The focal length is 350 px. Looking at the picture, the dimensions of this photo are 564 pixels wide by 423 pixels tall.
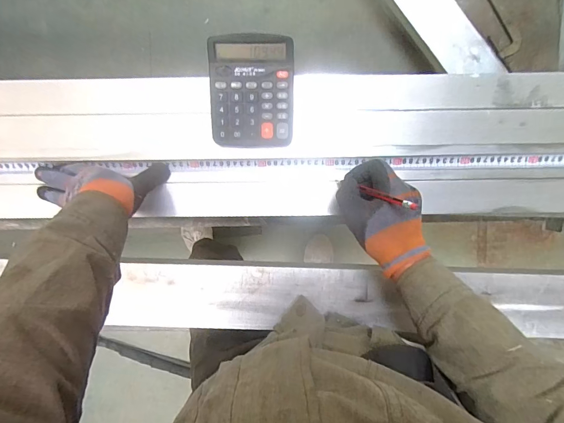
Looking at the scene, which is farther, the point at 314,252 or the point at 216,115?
the point at 314,252

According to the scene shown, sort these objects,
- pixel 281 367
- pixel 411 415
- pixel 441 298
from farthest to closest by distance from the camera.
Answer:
1. pixel 441 298
2. pixel 281 367
3. pixel 411 415

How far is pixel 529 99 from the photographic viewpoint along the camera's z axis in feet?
1.665

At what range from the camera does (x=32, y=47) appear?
1235 mm

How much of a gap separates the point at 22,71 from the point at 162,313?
1206 mm

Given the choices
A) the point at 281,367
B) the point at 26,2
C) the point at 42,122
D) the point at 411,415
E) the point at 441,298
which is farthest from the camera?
the point at 26,2

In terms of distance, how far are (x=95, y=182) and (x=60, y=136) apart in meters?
0.257

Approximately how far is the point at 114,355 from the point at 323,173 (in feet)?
4.138

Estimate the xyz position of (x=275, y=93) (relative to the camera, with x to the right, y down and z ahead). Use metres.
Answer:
(-0.009, -0.165, 0.490)

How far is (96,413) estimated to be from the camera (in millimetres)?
1318

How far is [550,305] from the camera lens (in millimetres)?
541

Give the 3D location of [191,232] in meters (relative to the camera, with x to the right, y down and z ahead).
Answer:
(-0.322, 0.075, 1.245)

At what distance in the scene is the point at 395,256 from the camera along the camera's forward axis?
1.364 feet

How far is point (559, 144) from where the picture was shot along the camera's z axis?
0.516 meters

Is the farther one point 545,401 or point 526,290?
point 526,290

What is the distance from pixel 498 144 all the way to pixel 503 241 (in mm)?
948

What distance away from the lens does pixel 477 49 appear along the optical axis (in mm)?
1108

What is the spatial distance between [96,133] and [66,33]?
2.779 feet

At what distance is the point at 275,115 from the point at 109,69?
3.447 ft

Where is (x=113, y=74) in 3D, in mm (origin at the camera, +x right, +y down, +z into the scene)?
(-612, -497, 1272)

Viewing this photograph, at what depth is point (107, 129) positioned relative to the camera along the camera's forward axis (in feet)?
2.236

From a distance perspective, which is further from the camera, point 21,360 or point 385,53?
point 385,53

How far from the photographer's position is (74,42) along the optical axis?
1.239 metres
